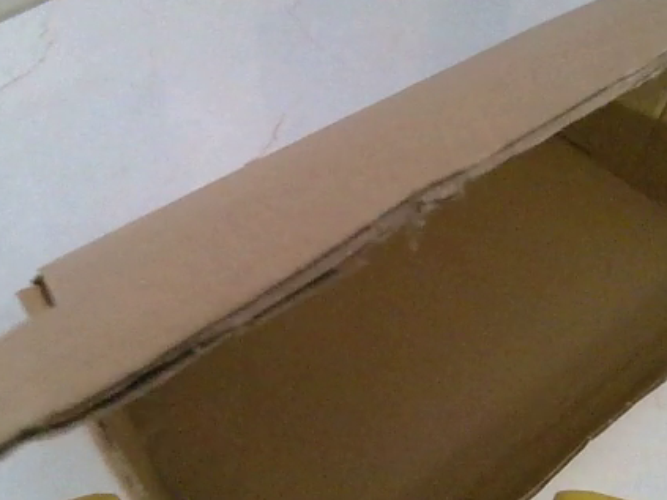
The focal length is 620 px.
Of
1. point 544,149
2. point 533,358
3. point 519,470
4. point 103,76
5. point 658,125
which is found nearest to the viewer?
point 519,470

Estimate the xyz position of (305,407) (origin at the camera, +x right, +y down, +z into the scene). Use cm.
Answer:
(-1.1, 6.3, 24.6)

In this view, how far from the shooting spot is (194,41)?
41.6 cm

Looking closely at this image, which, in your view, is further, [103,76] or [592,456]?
[103,76]

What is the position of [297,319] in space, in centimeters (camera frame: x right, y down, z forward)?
(-1.6, 3.1, 27.3)

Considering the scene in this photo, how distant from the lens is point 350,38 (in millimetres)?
417

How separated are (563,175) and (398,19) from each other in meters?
0.174

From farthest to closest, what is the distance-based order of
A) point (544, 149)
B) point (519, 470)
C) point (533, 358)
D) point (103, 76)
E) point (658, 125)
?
point (103, 76), point (544, 149), point (658, 125), point (533, 358), point (519, 470)

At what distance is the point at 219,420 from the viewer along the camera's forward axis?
0.242m

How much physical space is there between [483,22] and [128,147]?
24.9cm

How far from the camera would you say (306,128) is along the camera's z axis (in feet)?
1.177

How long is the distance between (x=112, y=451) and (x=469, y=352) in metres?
0.149

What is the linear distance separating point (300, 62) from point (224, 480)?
0.269 m

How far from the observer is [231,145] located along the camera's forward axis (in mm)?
350

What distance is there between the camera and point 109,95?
0.380 meters

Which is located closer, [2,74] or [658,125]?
[658,125]

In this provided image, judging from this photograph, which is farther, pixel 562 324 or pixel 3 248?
pixel 3 248

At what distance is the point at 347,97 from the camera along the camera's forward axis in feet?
1.238

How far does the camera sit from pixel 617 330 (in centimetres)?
26.9

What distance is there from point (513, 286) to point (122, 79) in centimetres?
26.8

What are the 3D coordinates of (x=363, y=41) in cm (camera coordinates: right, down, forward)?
(1.9, -13.5, 41.4)

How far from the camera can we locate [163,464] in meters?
0.231

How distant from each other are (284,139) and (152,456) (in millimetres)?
190
